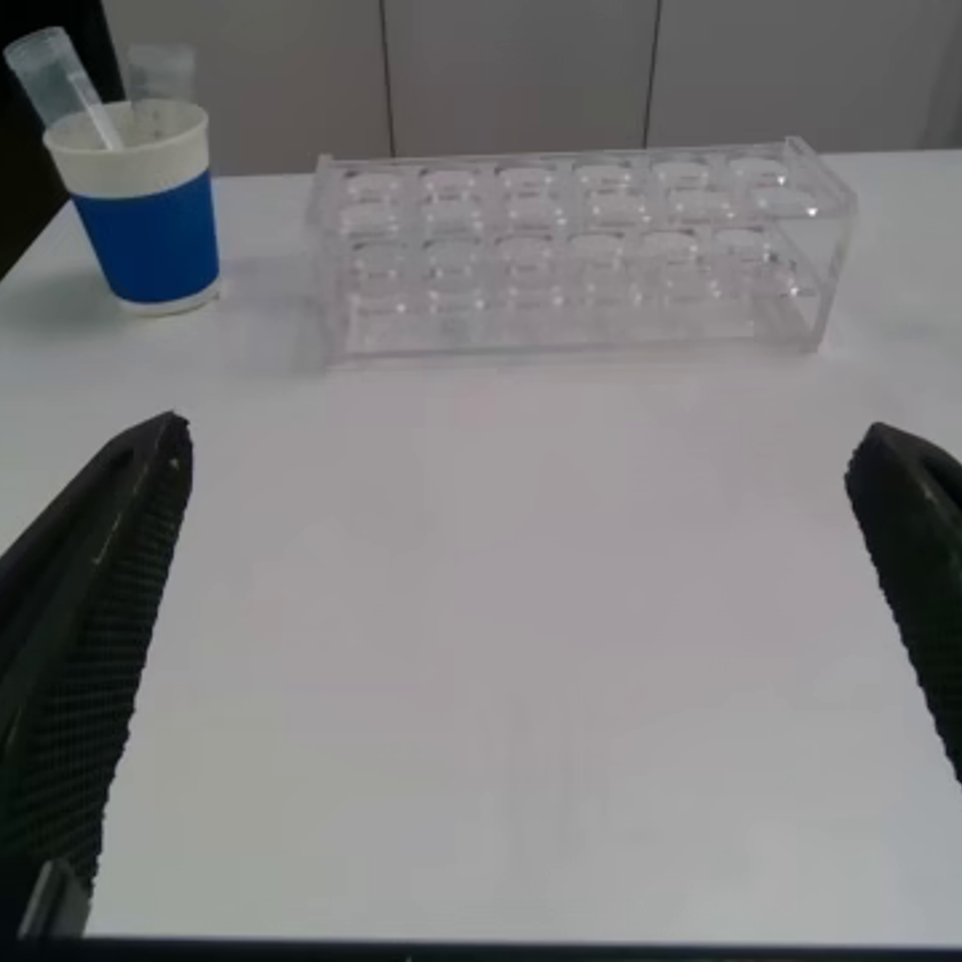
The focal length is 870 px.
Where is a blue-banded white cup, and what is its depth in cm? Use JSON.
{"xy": [137, 185], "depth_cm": 40.6}
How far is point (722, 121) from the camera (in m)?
1.255
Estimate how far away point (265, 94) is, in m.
1.204
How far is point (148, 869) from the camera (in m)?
0.235
